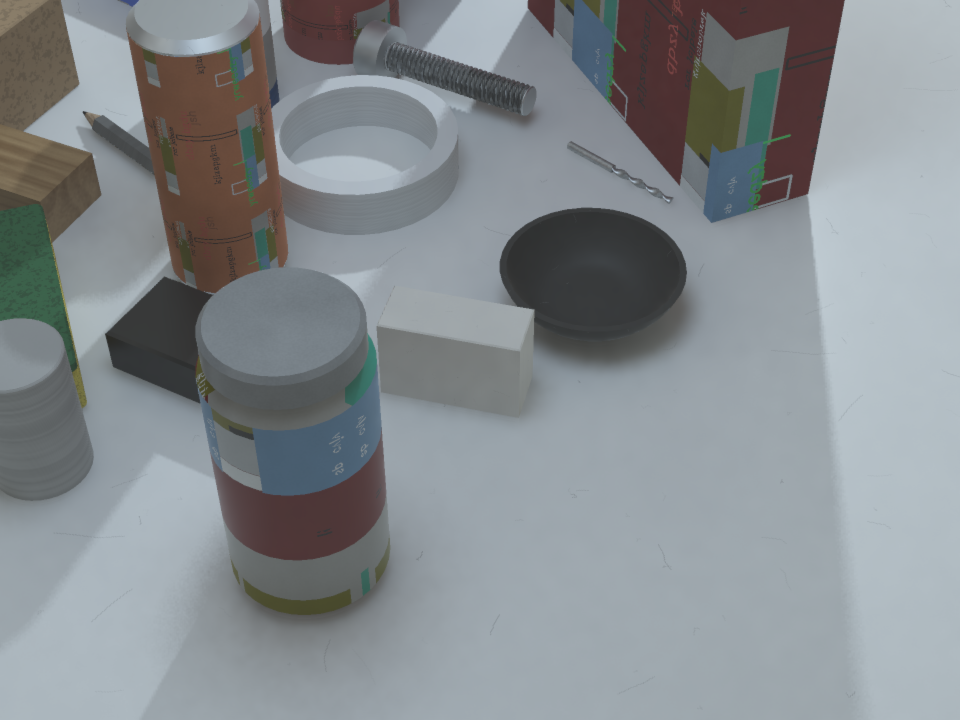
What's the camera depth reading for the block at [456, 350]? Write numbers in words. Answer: six hundred thirteen millimetres
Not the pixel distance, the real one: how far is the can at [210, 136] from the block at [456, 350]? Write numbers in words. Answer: one hundred thirty-two millimetres
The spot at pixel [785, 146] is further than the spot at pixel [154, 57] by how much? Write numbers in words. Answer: one hundred ten millimetres
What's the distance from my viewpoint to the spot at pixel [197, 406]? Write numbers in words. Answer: six hundred thirty-seven millimetres
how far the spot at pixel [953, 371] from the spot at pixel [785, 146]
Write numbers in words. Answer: one hundred thirty-two millimetres
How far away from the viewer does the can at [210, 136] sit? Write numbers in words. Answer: six hundred nineteen millimetres
